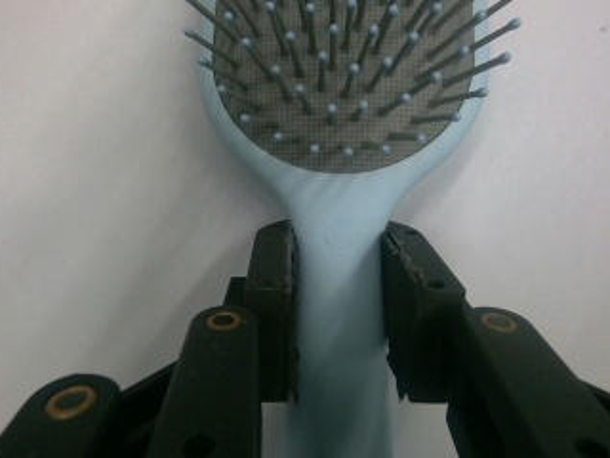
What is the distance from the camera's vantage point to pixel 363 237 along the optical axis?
9.2 centimetres

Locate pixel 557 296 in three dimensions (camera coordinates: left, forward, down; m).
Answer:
(-0.069, 0.113, 0.018)

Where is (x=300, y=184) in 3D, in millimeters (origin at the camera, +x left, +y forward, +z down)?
(1, 91, -10)

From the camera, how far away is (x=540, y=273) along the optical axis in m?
0.114

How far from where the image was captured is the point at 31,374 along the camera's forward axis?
0.116 m

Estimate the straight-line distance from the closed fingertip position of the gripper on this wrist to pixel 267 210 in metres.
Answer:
0.023

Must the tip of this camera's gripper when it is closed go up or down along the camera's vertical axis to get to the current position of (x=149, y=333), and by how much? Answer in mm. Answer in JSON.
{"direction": "down", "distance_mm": 22}

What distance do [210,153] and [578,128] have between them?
0.104m

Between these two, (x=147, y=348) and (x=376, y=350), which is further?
(x=147, y=348)

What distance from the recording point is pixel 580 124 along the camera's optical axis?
4.57 inches

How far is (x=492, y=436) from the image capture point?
59 millimetres

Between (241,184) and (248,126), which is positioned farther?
(241,184)

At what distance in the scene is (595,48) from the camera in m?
0.118

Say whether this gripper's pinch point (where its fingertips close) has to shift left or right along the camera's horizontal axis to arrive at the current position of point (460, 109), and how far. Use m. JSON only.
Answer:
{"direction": "right", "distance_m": 0.025}

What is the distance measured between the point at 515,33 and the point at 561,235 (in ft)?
0.193

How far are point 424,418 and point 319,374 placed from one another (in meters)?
0.031

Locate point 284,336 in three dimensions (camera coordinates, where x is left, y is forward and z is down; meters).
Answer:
(0.004, 0.076, 0.020)

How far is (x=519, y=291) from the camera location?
11.3 cm

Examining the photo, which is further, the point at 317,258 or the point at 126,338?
the point at 126,338

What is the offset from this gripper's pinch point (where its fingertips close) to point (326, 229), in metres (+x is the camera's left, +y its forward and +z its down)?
(0.003, -0.022, -0.007)

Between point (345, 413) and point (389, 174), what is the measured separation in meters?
0.052

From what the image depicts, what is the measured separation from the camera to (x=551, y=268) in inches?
4.47

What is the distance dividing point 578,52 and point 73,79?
0.148 m

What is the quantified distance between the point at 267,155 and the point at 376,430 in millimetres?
64

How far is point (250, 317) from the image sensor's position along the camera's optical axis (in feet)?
0.236
